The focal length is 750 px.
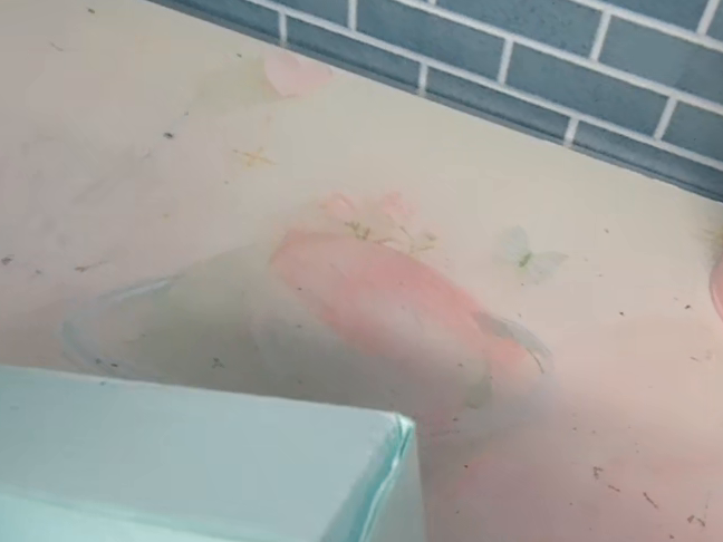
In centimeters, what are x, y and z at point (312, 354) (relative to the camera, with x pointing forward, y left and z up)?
(43.3, 2.5, -4.7)

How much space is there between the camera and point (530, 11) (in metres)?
0.549

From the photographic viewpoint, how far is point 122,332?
1.432 feet

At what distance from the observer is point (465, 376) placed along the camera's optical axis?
42.8cm

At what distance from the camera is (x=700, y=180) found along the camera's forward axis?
0.567m

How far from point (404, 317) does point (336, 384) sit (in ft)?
0.202

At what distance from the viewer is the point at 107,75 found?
1.921 feet

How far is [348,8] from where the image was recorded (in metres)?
0.615

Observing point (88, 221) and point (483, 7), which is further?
point (483, 7)

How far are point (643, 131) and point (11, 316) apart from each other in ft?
1.457

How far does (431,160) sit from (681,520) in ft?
0.937

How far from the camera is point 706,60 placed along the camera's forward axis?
0.511 meters

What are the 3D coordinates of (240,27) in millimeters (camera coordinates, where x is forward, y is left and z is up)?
(675, 97, 189)

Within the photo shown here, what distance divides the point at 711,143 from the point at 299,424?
0.498 metres

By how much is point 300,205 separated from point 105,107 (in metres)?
0.162

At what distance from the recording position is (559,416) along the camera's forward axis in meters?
0.412

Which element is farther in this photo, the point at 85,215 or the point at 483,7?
the point at 483,7

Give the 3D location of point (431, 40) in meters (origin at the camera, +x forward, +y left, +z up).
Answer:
(0.599, -0.058, 0.163)

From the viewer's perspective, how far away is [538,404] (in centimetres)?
41.8

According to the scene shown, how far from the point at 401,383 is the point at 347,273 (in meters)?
0.081
